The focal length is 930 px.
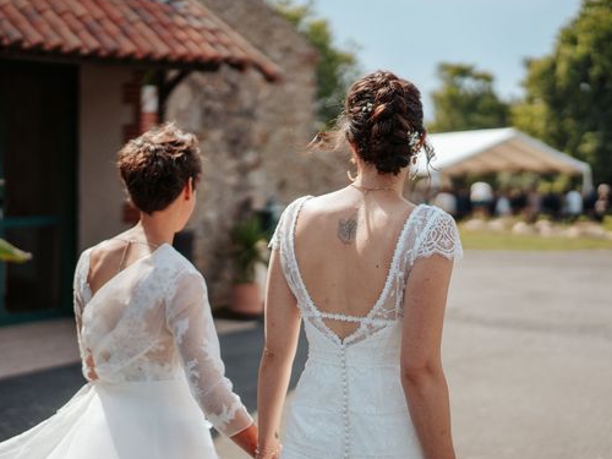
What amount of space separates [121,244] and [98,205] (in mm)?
7380

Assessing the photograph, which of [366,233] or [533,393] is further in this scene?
[533,393]

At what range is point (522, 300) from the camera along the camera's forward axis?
12.8 meters

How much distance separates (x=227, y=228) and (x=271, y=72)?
1.96m

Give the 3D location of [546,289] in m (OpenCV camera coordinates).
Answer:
(3.62, 0.90, 13.97)

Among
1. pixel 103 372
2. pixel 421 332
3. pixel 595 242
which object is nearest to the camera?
pixel 421 332

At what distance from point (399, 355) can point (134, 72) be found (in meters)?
8.60

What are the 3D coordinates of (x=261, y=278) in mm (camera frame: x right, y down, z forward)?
(-763, 836, 15861)

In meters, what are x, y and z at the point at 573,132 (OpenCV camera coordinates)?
(13.91, -5.02, 48.46)

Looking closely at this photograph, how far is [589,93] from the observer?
48760mm

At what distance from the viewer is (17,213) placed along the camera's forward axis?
9.94m

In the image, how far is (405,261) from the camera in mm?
2425

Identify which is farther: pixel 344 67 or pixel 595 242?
pixel 344 67

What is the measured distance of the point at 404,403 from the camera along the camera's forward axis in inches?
96.2

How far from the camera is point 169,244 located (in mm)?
3263

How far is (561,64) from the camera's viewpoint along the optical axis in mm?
49483

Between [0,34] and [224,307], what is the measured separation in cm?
444

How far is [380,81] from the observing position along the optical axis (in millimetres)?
2505

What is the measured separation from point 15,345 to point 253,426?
20.5ft

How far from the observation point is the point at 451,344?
378 inches

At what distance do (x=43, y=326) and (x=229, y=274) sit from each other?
2455 mm

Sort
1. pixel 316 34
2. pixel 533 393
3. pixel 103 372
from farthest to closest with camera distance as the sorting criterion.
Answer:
pixel 316 34
pixel 533 393
pixel 103 372

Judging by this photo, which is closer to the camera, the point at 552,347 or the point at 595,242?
the point at 552,347
